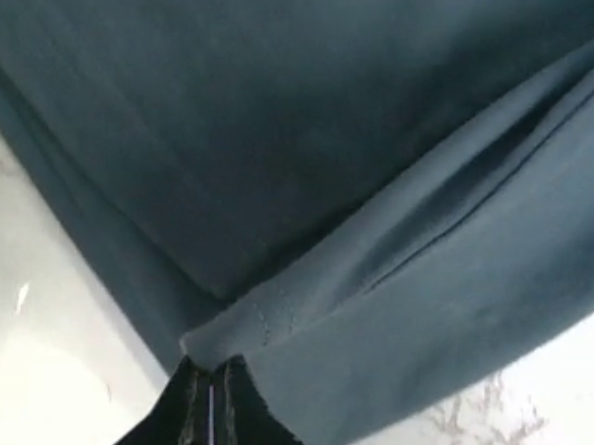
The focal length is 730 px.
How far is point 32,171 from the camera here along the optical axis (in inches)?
7.70

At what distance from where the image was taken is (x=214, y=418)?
0.360 feet

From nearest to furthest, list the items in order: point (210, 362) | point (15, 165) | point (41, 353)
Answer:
point (210, 362)
point (15, 165)
point (41, 353)

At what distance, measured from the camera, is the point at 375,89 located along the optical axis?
21.1cm

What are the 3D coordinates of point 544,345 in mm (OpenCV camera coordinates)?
(85, 43, 259)

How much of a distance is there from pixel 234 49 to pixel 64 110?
0.048 m

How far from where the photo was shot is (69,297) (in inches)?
8.30

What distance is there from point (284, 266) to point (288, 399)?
0.151ft

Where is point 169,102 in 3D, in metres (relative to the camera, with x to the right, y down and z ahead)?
(-0.035, -0.032, 0.198)

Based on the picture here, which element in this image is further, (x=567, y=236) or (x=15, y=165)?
(x=567, y=236)

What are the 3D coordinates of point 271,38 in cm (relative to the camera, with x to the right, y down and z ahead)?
(-0.7, -4.9, 19.9)

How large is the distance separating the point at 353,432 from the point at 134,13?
0.500 feet

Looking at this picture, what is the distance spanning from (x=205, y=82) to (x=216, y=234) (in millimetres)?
44

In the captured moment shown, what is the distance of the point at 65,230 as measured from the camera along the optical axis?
204mm

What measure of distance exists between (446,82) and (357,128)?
28mm

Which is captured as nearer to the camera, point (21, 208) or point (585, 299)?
point (21, 208)

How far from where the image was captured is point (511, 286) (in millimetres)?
237

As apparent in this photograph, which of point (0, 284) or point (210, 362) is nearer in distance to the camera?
point (210, 362)

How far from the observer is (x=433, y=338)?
23.9 centimetres

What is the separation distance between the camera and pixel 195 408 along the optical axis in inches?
4.27

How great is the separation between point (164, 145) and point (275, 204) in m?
0.037

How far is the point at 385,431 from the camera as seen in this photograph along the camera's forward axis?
256 mm

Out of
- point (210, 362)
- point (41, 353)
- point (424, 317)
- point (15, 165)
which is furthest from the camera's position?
point (424, 317)
